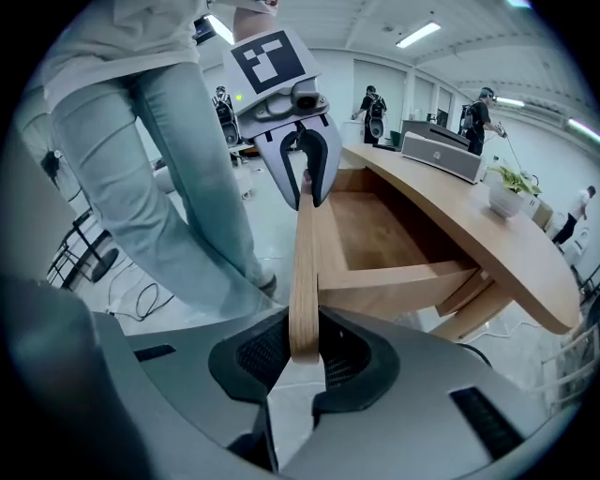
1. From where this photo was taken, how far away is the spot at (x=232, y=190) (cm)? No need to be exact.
30 cm
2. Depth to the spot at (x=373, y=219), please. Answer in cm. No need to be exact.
25 cm
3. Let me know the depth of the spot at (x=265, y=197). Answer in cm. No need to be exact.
121 cm
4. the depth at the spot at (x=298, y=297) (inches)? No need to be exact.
4 in
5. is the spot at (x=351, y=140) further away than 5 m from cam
nope
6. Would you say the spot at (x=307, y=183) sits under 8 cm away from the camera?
nope
